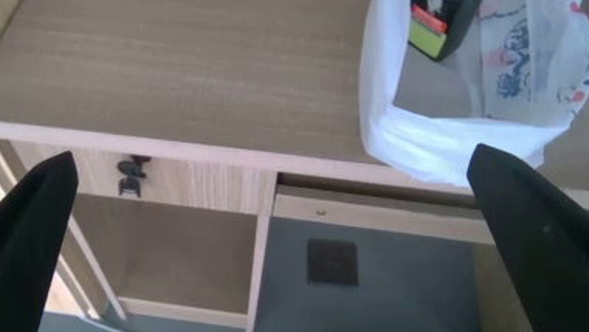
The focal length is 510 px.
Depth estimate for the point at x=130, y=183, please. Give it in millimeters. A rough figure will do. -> 503 millimeters
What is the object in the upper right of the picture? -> It is a white plastic bag with printed markings.
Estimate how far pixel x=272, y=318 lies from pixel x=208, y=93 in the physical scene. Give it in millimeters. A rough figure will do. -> 698 millimeters
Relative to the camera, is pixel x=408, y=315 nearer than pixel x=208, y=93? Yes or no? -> No
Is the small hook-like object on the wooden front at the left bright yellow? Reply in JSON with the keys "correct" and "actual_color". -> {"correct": false, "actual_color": "black"}
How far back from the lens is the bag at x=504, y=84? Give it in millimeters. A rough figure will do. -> 531 millimeters
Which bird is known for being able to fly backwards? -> The hummingbird
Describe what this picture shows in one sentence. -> A gripper with two dark fingers is held over a wooden desk with a plastic bag on top and an open compartment below.
